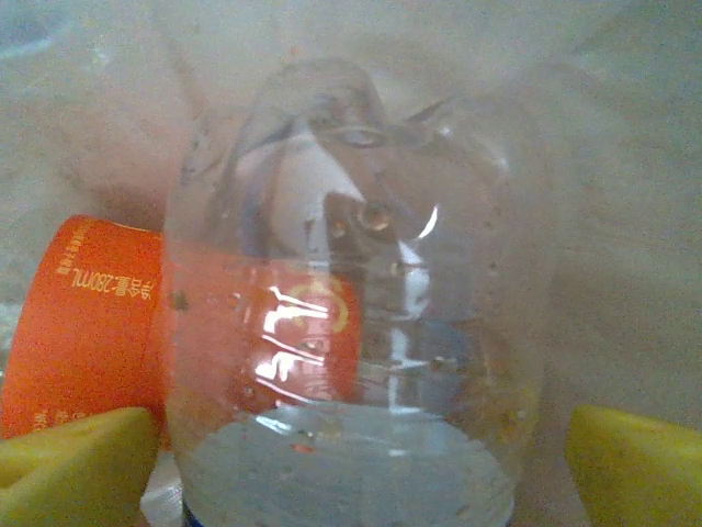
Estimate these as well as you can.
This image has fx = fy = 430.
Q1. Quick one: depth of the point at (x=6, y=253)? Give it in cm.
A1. That's 11.0 centimeters.

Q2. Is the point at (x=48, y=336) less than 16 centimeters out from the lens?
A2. Yes.

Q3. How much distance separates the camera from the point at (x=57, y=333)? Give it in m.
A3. 0.088 meters.

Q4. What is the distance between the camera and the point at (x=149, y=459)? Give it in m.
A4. Around 0.091 meters.

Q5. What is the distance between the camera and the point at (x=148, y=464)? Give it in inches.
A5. Depth: 3.6 inches.

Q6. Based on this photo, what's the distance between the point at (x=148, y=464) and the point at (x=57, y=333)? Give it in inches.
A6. The distance is about 1.3 inches.

